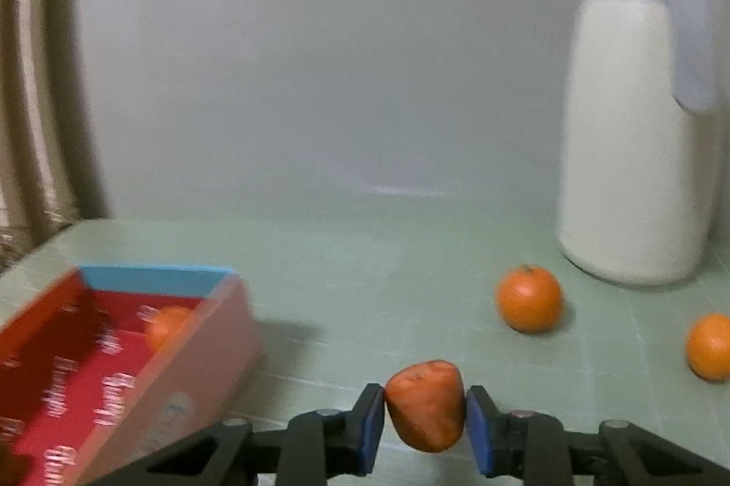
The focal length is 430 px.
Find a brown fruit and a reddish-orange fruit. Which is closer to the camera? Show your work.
Brown fruit: at (424, 397), depth ≈ 12.3 cm
Reddish-orange fruit: at (527, 298), depth ≈ 24.7 cm
Compare the depths: 12.3 < 24.7
Closer: brown fruit
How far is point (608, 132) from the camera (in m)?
0.257
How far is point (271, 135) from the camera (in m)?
0.457
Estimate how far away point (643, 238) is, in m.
0.277
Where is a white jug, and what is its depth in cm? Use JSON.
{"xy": [640, 156], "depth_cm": 24.9}
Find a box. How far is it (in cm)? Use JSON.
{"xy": [70, 384], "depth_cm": 21.8}
